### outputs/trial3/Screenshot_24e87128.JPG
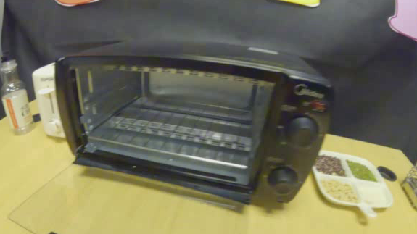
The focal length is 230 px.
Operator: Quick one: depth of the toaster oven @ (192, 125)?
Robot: Around 16.0 in
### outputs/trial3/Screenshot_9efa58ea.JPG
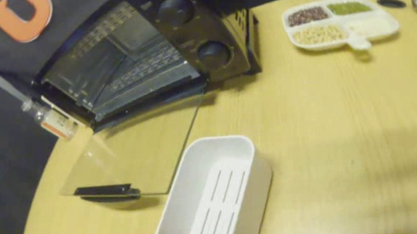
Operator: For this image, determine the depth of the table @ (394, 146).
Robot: Around 5.6 in
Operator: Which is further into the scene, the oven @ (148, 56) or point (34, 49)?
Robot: Point (34, 49)
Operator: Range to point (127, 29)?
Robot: Around 19.4 in
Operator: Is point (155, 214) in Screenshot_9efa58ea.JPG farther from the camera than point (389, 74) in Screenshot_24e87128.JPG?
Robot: No
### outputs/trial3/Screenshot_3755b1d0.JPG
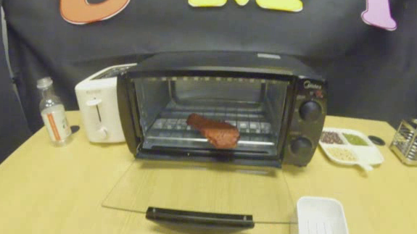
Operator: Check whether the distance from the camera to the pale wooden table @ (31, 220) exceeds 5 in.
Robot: Yes
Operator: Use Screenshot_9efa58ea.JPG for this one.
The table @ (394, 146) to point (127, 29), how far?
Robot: Around 21.8 in
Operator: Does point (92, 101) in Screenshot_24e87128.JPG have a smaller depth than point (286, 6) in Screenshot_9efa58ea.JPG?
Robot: Yes
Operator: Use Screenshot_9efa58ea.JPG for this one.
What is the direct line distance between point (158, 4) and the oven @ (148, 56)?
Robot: Around 10.4 in
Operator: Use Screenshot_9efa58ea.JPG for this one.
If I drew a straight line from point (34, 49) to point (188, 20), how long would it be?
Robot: Around 30.4 in
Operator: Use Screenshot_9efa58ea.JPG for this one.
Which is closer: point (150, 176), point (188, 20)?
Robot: Point (188, 20)
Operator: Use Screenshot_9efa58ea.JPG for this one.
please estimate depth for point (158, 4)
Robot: Around 8.2 in
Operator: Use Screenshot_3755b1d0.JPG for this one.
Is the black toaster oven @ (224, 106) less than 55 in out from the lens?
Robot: Yes
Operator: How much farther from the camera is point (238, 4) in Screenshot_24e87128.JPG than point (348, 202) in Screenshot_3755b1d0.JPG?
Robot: 8.8 in
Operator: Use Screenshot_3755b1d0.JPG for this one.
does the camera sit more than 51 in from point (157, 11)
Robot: No
